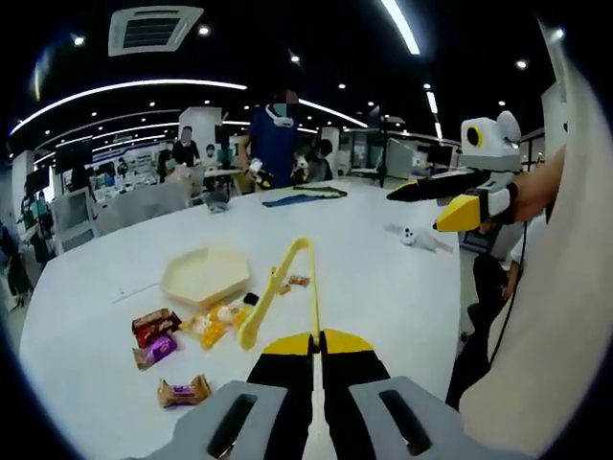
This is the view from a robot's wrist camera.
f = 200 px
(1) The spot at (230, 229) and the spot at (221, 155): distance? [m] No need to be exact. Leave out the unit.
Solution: 3.5
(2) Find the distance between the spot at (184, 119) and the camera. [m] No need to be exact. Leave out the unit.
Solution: 4.2
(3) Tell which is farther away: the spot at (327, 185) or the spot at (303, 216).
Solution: spot at (327, 185)
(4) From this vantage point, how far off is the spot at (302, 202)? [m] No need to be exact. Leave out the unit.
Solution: 1.1
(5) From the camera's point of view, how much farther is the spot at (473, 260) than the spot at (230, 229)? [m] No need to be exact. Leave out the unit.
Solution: 1.4
